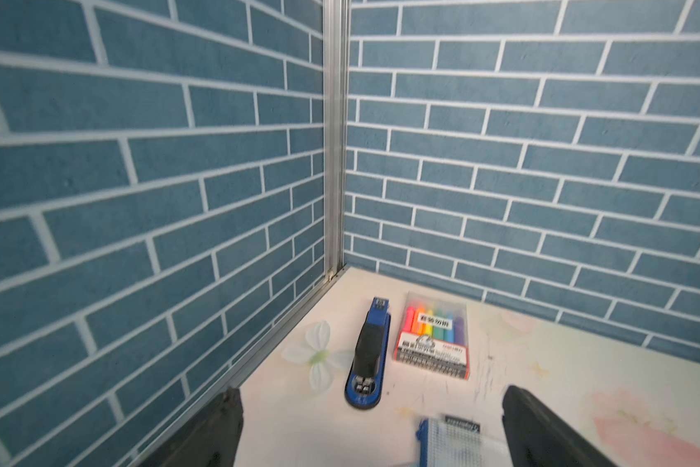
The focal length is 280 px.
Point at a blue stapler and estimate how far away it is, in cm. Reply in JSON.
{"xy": [368, 358], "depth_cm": 29.9}
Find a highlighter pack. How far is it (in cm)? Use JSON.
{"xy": [434, 335], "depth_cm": 38.1}
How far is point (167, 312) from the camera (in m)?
0.28
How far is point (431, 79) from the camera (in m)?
0.42
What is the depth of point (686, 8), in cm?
31.3
